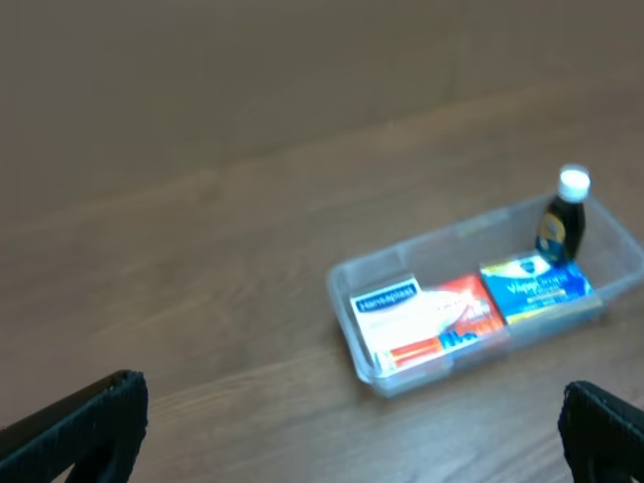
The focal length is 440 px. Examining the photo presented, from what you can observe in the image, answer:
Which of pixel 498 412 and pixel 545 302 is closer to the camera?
pixel 498 412

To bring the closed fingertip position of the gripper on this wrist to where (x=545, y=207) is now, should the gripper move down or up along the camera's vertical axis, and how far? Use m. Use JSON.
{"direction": "up", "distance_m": 0.075}

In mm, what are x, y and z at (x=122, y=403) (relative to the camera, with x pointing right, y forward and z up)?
(-40, 89, -32)

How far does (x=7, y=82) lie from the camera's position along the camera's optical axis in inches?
22.39

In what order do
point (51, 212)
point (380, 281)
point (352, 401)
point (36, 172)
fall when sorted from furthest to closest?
point (51, 212), point (36, 172), point (380, 281), point (352, 401)

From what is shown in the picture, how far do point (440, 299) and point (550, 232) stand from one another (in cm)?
14.9

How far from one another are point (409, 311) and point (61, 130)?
542 millimetres

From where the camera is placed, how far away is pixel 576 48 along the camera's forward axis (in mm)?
745

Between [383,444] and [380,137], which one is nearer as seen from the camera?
[383,444]

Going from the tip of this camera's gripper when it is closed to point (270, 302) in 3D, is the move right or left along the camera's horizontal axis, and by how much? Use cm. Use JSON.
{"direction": "left", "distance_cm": 7.1}

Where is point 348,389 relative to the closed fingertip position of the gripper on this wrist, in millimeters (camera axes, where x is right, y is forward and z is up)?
(24, 390, -132)

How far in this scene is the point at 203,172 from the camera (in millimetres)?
739

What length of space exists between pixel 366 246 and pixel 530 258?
0.211 m

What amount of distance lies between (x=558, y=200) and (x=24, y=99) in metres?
0.675

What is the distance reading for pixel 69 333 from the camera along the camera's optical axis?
58.2 centimetres

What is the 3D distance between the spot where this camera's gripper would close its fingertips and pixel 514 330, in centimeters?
40.0

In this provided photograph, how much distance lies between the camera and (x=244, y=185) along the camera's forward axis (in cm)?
70.6

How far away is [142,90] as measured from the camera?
2.026 ft

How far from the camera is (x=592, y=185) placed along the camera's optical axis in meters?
0.612

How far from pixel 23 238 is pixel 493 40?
0.807 meters

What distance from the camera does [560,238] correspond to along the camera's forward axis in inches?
18.74

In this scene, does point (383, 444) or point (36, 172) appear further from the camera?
point (36, 172)

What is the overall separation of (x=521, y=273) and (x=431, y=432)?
8.38 inches

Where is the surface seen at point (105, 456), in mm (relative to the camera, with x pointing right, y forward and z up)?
(-41, 86, -41)

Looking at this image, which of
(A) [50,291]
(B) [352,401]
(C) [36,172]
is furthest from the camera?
(C) [36,172]

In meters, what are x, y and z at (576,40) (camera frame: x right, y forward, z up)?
(0.447, 0.729, 0.352)

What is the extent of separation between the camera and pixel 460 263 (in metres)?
0.549
